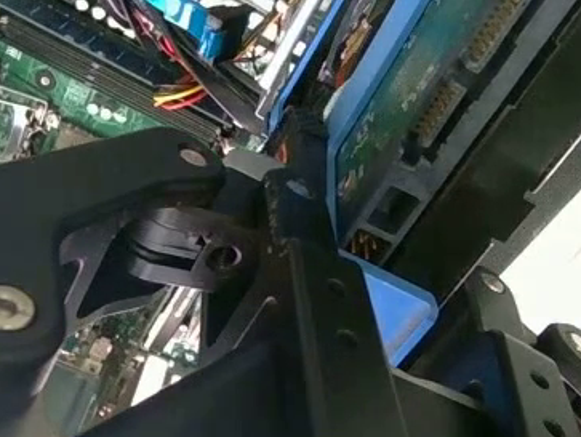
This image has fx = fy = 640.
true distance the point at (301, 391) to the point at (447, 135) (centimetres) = 6
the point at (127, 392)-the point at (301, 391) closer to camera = point at (301, 391)
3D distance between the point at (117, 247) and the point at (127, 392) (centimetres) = 36
